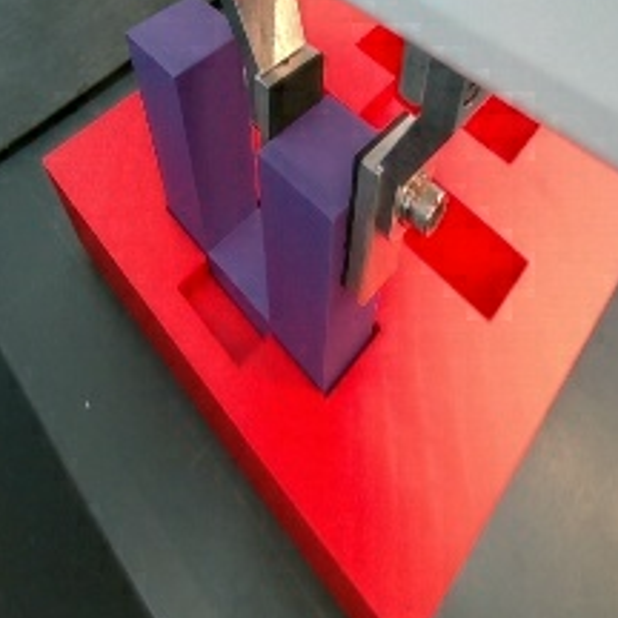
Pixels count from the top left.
Looking at the spot at 118,118 and the spot at 267,576, the camera sits closer to the spot at 267,576.
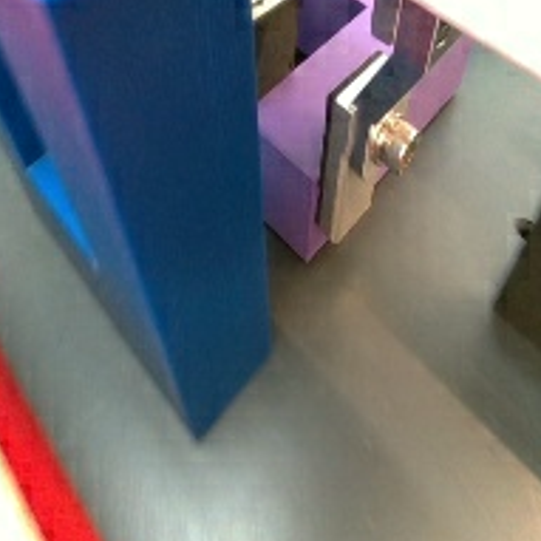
Looking at the spot at 375,273 and the spot at 148,196, the camera sits closer to the spot at 148,196.
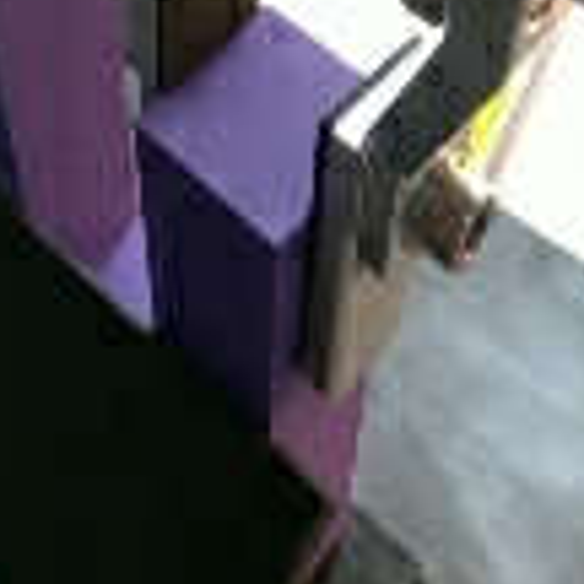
Looking at the spot at 83,67 and the spot at 289,570, the camera sits closer to the spot at 289,570.
